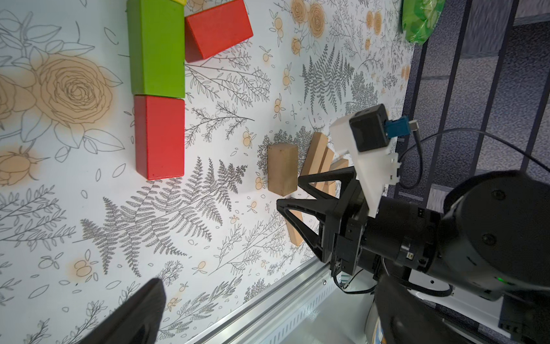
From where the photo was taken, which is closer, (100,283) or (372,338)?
(100,283)

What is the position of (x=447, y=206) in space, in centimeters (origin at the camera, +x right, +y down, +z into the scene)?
(15.7, 2.9, 20.7)

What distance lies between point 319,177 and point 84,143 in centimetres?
22.8

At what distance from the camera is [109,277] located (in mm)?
179

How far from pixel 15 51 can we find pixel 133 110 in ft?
0.210

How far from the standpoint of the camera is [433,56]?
0.663 metres

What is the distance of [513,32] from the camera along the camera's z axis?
553 mm

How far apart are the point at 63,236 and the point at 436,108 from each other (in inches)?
33.58

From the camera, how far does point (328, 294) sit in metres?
0.521

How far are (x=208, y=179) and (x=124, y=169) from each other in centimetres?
7.7

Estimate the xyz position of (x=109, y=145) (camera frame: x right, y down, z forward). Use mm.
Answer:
(-126, -19, 159)

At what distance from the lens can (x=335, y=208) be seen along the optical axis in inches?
9.06

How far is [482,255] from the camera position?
0.140m

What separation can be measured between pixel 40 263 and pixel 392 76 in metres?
0.670

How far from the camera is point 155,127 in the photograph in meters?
0.154

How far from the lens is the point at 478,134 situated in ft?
2.011

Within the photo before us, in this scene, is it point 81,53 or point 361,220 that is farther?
point 361,220

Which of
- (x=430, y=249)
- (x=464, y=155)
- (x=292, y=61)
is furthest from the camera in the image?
(x=464, y=155)

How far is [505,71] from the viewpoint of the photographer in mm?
569

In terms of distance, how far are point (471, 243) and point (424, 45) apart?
75.0 centimetres

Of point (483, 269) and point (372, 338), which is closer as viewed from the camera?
point (483, 269)

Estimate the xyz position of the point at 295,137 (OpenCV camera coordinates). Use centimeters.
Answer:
(3.0, -4.8, 31.9)

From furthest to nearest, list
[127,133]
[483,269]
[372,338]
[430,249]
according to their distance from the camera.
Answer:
[372,338], [430,249], [127,133], [483,269]
